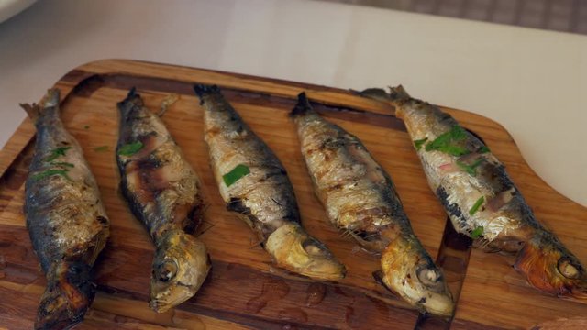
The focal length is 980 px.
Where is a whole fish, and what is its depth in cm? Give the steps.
Location: (162, 203)
Edge pixels: (133, 89), (186, 298)
Span in the image = sqrt((186 - 133)^2 + (298 - 89)^2) = 216 px
Physical span: about 12.3 cm
Distance from the camera = focal length * physical span / span in the image = 980 * 12.3 / 216 = 55.8 cm
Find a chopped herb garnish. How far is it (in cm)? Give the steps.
Location: (448, 142)
Edge pixels: (426, 148), (466, 137)
Span in the image = sqrt((466 - 426)^2 + (148 - 137)^2) = 41 px
Physical span: about 2.5 cm
Distance from the camera = focal length * physical span / span in the image = 980 * 2.5 / 41 = 59.8 cm
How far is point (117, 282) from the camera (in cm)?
54.3
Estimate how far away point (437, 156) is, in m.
0.571
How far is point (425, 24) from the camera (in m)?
0.715
